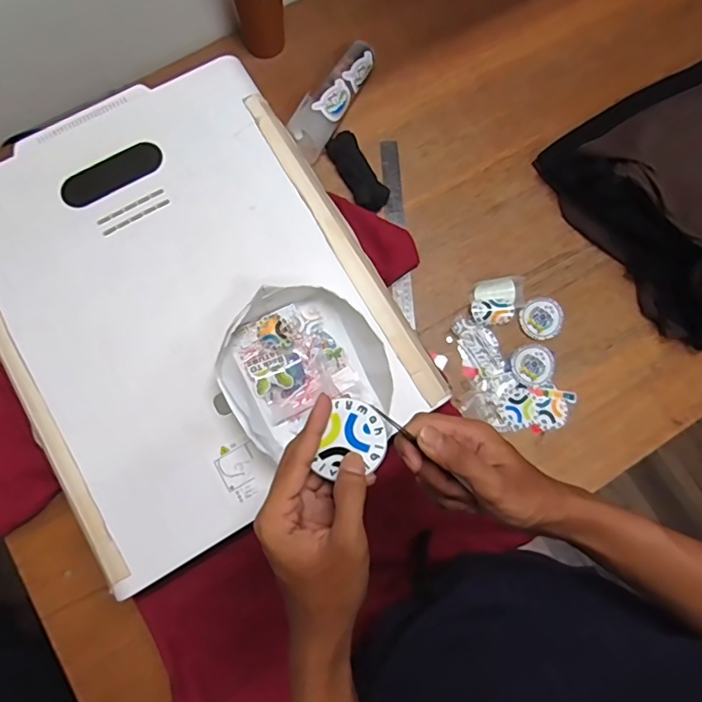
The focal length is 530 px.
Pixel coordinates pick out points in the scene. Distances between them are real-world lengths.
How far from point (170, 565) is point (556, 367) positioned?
1.824 feet

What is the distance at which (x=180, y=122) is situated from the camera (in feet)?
2.056

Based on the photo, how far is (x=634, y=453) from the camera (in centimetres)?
72.5

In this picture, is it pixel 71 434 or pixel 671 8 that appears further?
pixel 671 8

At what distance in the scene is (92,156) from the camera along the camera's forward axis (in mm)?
621

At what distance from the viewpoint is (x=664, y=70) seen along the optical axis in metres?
0.893

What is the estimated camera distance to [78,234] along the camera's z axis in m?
0.603

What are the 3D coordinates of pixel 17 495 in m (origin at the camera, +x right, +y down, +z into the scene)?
(-0.440, 0.190, 0.697)

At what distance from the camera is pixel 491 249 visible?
0.786 metres

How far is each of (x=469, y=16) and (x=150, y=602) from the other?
38.97 inches

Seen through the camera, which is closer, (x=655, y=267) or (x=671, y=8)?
(x=655, y=267)

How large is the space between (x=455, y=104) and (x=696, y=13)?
46.9 cm

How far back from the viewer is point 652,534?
1.274ft

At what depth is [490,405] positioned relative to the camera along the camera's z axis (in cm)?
73.1

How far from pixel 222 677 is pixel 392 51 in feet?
3.045

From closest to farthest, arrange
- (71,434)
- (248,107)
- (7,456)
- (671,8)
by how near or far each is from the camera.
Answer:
(71,434)
(248,107)
(7,456)
(671,8)

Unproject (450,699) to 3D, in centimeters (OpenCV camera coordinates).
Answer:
(6.3, 22.2, 33.6)

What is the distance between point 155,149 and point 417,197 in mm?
376

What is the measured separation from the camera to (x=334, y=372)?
1.850ft

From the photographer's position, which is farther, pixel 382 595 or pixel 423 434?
pixel 382 595

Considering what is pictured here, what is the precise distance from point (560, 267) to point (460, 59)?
389mm

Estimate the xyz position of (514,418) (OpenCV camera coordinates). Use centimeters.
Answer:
(22.5, 9.3, 72.6)

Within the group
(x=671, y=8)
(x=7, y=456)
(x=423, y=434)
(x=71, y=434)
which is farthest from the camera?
(x=671, y=8)
